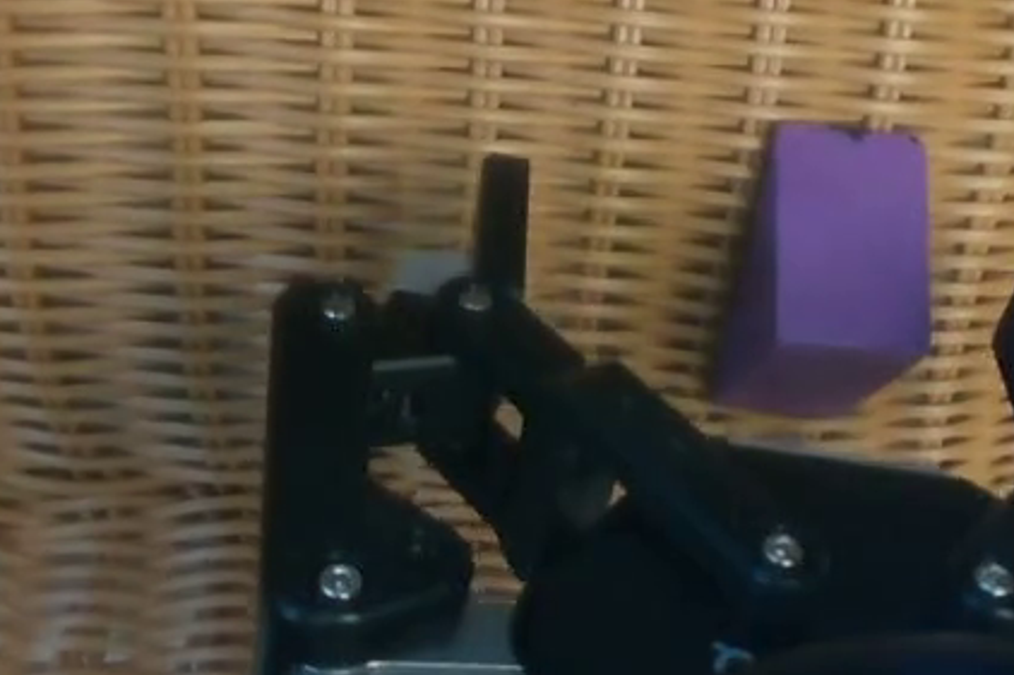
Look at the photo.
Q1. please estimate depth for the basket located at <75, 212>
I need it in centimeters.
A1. Its depth is about 26.8 cm.

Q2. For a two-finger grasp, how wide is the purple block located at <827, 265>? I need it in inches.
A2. I'd say 1.5 in.

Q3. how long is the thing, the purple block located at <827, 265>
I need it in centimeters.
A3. I'd put the purple block located at <827, 265> at 5.8 cm.

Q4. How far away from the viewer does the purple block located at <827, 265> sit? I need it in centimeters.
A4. About 26.9 cm from the camera.

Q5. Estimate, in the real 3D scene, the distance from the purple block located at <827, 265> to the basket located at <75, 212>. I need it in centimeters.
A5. That's roughly 13.8 cm.

